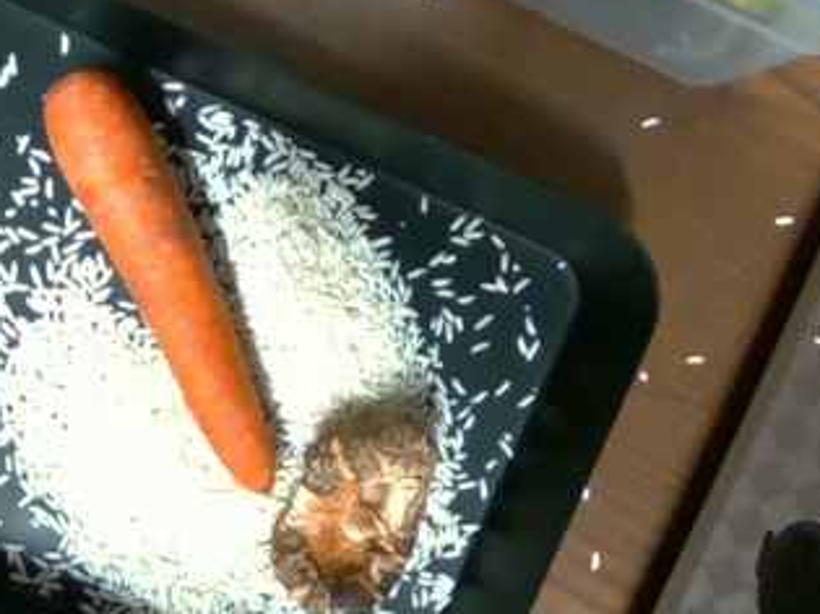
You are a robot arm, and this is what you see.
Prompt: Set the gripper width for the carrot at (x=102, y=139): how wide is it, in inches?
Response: Just about 0.9 inches.

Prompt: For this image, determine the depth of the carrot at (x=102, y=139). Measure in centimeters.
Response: Close to 23.8 centimeters.

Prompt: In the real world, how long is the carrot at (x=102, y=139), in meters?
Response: 0.133 meters end to end.

